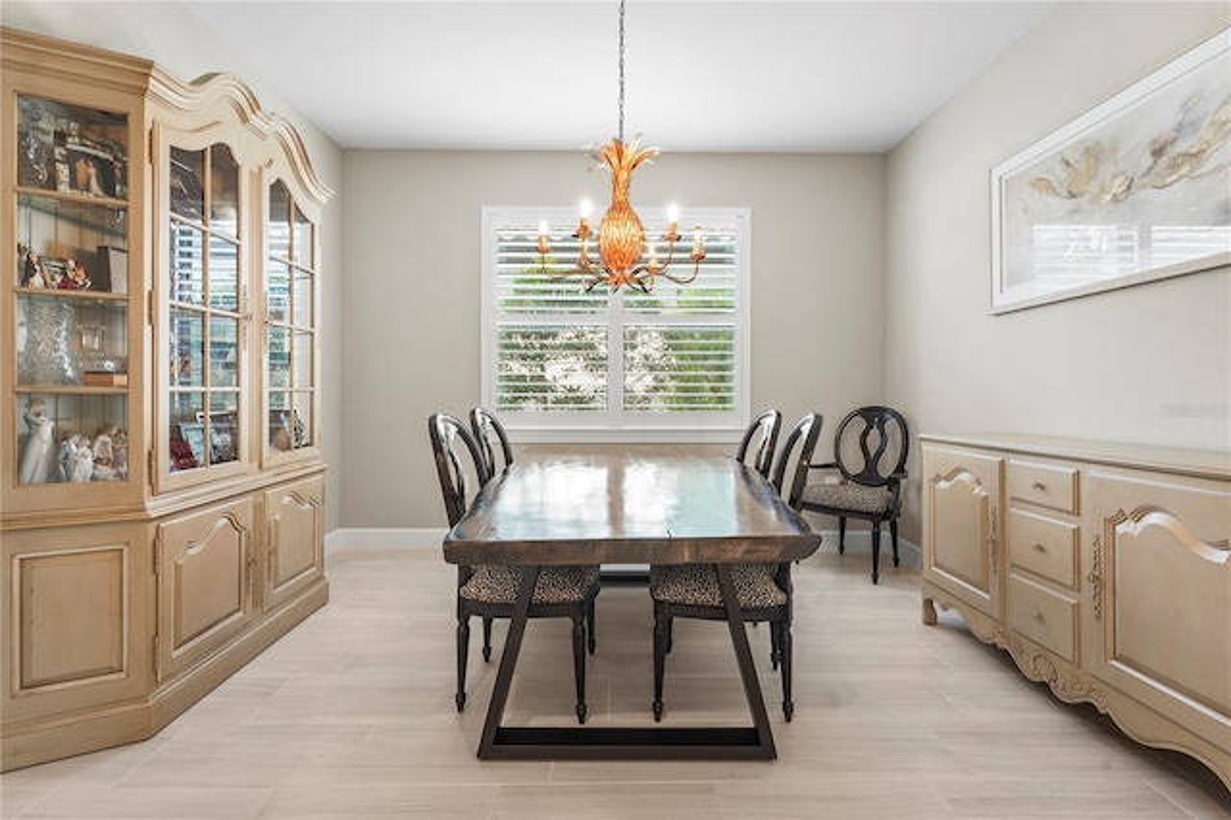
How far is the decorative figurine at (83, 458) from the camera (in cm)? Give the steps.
Edges: (84, 439), (80, 482)
Physical size ≈ 13.4 cm
Apparent size = √((84 - 80)² + (482 - 439)²) = 43 px
Focal length ≈ 660 px
Distance = focal length · physical size / apparent size = 660 · 13.4 / 43 = 205.7 cm
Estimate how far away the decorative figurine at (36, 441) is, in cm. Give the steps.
Edges: (41, 399), (32, 484)
Physical size ≈ 25.2 cm
Apparent size = √((41 - 32)² + (484 - 399)²) = 85 px
Distance = focal length · physical size / apparent size = 660 · 25.2 / 85 = 195.7 cm
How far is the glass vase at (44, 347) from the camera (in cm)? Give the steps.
Edges: (47, 299), (47, 385)
Physical size ≈ 25.7 cm
Apparent size = 385 - 299 = 86 px
Distance = focal length · physical size / apparent size = 660 · 25.7 / 86 = 197.2 cm
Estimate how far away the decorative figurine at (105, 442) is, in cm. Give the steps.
Edges: (110, 423), (101, 466)
Physical size ≈ 13.7 cm
Apparent size = √((110 - 101)² + (466 - 423)²) = 44 px
Distance = focal length · physical size / apparent size = 660 · 13.7 / 44 = 205.5 cm
